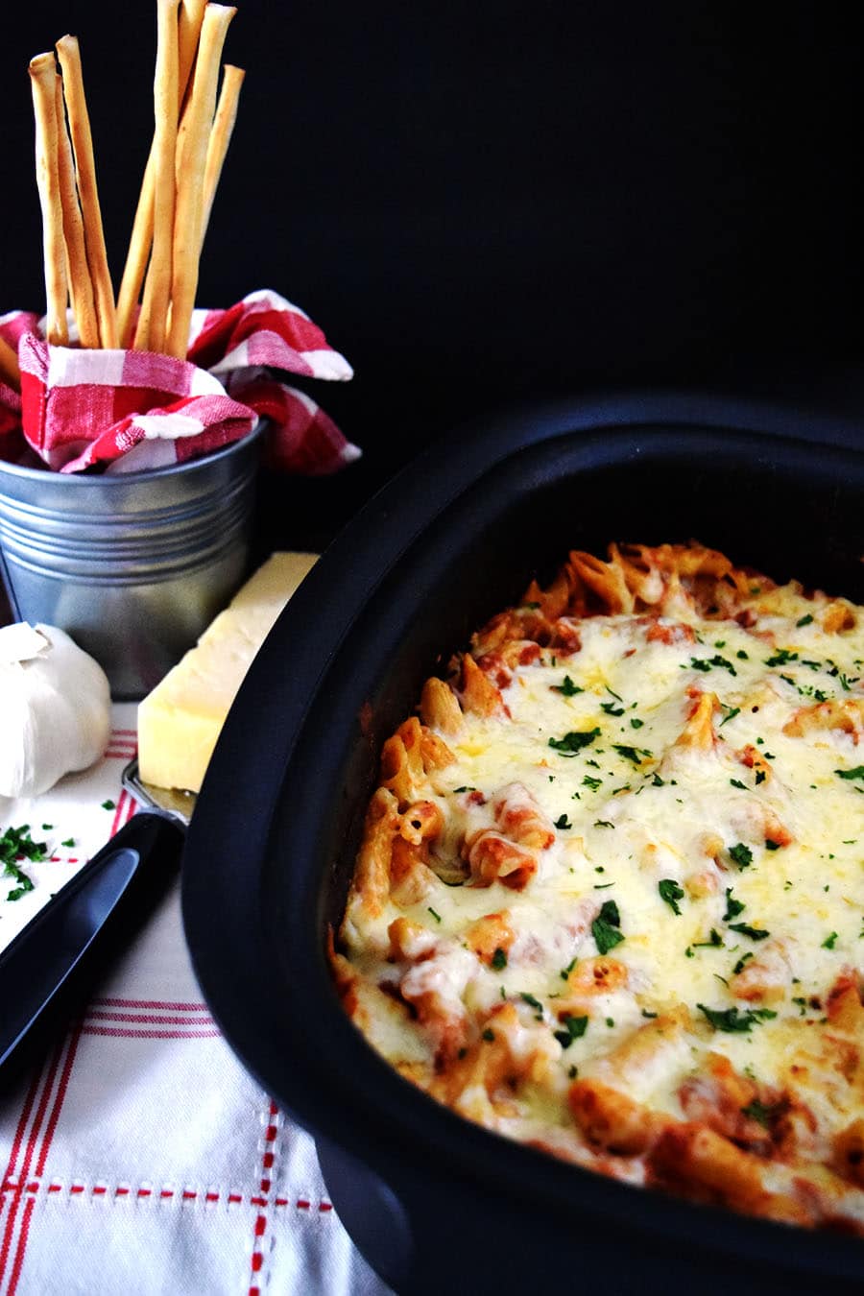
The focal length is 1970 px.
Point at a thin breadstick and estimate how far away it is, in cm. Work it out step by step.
Pixel: (87, 187)
Opposite edges: (66, 36), (110, 345)
Apparent span = sqrt((110 - 66)**2 + (345 - 36)**2) = 312 px
Actual span ~ 11.3 cm
Depth = focal length * actual span / apparent span = 1970 * 11.3 / 312 = 71.3 cm
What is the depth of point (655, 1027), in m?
0.56
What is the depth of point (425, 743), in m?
0.65
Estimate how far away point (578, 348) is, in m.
0.90
